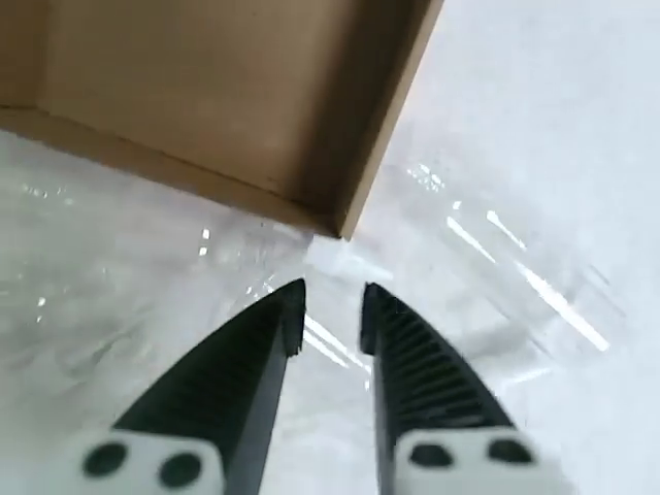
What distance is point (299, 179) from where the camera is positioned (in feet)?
0.68

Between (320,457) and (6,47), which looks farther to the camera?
(320,457)

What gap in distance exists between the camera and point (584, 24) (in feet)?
0.65

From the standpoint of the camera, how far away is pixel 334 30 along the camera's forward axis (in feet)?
0.64

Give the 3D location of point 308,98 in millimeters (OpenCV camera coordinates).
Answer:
(-14, -65, 202)

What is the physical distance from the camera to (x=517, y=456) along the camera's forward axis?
0.253ft

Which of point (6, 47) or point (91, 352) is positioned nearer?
point (6, 47)

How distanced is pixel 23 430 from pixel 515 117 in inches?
11.23

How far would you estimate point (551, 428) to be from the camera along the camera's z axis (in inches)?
9.34

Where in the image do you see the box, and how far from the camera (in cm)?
(340, 221), 17.5 cm

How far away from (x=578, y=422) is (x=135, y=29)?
277 mm

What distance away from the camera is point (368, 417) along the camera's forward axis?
238mm

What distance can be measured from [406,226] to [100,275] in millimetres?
147

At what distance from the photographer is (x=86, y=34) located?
0.641ft

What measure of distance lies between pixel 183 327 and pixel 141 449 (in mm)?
158

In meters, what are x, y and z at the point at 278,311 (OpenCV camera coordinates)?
(-0.016, 0.017, 0.123)

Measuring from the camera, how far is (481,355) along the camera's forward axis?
229mm
